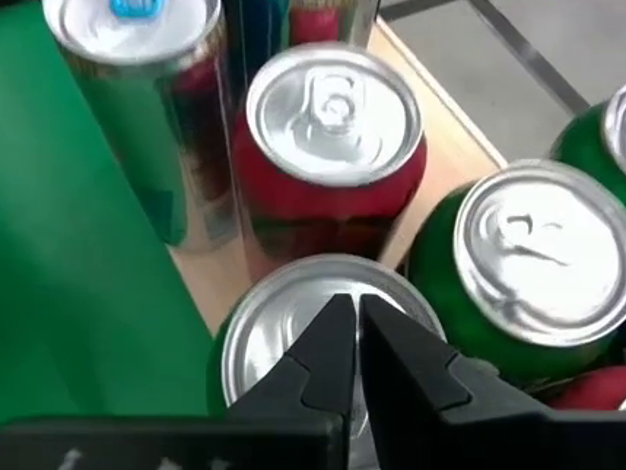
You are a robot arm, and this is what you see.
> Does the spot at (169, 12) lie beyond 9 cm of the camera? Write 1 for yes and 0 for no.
1
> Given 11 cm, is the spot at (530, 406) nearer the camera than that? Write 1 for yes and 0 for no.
1
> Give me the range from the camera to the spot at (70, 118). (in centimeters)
33 cm.
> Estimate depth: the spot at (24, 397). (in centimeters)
25 cm.
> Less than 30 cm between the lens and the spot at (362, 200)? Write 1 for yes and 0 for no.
1
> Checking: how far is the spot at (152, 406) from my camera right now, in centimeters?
26 cm.
